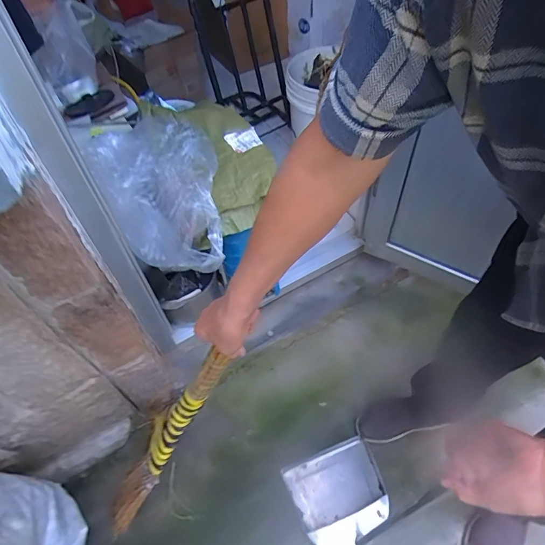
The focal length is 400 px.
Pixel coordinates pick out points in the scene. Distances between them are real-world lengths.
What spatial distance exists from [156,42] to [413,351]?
7.184 ft

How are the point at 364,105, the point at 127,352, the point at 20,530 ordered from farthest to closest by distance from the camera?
the point at 127,352
the point at 20,530
the point at 364,105

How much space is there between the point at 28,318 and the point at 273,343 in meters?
0.732

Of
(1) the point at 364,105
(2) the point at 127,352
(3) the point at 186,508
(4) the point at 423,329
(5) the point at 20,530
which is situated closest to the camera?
(1) the point at 364,105

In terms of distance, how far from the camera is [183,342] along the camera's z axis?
1.213 m

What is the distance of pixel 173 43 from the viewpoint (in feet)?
7.850

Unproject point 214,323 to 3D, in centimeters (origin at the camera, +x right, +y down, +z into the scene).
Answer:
(-8.2, 7.1, 56.3)

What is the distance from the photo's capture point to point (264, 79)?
2.218 metres

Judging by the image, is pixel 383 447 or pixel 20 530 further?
pixel 383 447

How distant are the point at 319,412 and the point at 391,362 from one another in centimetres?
26.6

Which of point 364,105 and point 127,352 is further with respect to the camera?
point 127,352

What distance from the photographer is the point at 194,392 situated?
75.0 cm

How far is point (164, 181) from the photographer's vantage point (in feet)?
3.062

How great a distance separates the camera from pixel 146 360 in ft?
3.229

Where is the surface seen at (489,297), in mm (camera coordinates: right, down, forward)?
(571, 66, 1058)

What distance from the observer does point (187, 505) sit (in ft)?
3.395

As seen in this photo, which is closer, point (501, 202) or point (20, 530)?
point (20, 530)

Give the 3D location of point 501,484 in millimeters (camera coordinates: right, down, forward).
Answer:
(238, 221, 419)

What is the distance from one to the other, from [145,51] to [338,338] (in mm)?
1888

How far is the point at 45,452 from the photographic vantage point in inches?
41.26

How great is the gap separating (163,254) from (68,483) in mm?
761

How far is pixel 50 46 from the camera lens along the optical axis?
1.323m

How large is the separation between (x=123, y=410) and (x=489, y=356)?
98.7 centimetres
